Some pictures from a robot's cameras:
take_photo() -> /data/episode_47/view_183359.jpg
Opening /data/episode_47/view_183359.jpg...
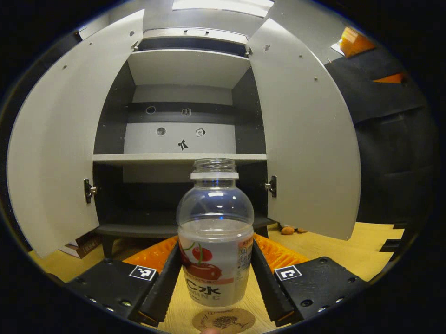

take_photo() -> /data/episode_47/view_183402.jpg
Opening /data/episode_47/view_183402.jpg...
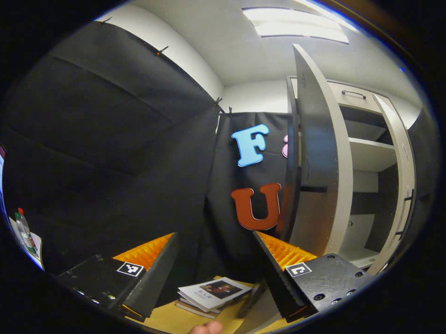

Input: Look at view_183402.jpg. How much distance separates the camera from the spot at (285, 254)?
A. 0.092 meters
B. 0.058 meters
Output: A.
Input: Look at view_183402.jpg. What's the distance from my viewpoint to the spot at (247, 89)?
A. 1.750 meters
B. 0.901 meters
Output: A.
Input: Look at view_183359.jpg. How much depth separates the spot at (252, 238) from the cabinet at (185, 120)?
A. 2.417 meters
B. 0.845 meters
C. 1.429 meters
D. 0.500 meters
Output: D.
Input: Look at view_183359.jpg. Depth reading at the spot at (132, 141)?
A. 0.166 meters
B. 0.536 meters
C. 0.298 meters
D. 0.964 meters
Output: B.
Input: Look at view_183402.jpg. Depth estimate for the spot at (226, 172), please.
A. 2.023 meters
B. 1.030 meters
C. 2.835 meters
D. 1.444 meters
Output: B.
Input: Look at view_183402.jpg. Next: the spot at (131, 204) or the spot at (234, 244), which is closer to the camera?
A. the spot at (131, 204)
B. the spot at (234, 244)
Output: A.
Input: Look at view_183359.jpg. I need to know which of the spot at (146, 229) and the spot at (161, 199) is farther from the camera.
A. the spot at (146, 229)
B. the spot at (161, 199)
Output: B.
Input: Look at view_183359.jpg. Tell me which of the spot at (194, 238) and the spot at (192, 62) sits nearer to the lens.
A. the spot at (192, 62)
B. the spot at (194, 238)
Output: B.
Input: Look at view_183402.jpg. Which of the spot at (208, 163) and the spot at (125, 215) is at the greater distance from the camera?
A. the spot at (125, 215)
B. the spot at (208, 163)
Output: B.
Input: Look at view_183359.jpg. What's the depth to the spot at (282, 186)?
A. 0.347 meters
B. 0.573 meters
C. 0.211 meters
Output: A.
